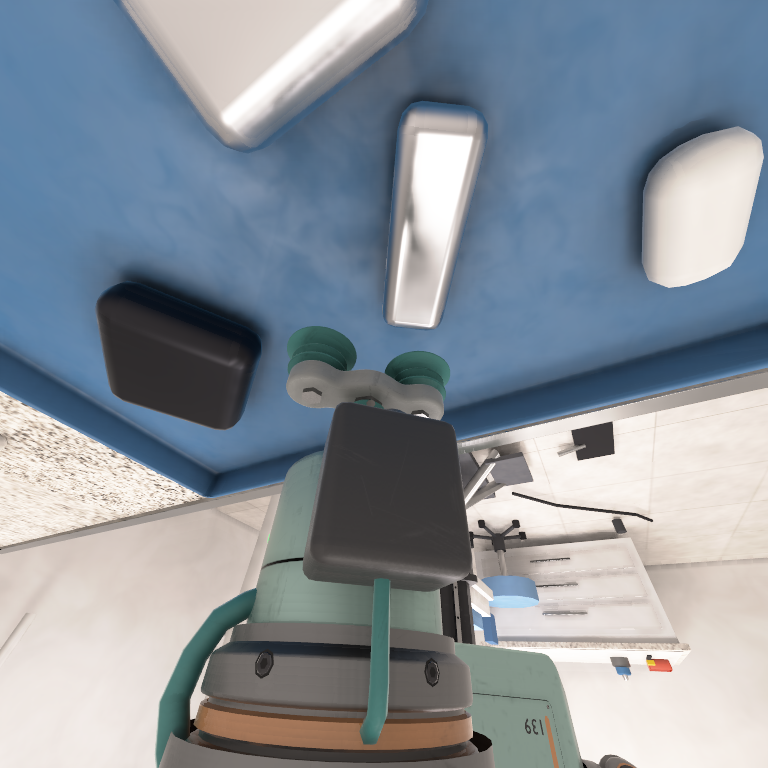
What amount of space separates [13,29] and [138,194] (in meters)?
0.083

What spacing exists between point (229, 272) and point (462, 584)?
2.804ft

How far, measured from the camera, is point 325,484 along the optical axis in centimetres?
6.3

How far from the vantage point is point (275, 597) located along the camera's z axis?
0.073m

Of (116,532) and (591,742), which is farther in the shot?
(591,742)

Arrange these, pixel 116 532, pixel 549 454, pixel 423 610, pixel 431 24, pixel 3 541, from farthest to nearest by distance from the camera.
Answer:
1. pixel 116 532
2. pixel 549 454
3. pixel 3 541
4. pixel 431 24
5. pixel 423 610

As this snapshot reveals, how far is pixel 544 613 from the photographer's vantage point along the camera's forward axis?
250.5cm

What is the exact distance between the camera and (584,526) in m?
2.677

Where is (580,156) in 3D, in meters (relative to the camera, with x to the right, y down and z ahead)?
(0.122, -0.141, 0.195)

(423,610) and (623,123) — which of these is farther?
(623,123)

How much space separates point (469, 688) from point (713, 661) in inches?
174.48

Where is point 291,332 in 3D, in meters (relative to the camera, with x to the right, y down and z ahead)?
(-0.090, -0.050, 0.306)

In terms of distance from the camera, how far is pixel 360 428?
0.237 feet

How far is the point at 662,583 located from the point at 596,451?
2483mm

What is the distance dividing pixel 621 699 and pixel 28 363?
4.455 meters

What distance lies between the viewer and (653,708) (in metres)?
2.657

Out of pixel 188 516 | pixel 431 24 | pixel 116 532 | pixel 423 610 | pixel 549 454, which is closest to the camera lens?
pixel 423 610

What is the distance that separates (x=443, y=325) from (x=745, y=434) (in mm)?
2406

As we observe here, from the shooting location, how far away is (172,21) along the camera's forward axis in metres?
0.132

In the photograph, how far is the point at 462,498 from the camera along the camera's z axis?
0.068m

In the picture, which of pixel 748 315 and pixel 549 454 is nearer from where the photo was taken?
pixel 748 315

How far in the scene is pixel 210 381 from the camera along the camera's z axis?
0.289 m

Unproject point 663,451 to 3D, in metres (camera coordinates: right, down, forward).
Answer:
(1.658, 0.400, 1.867)
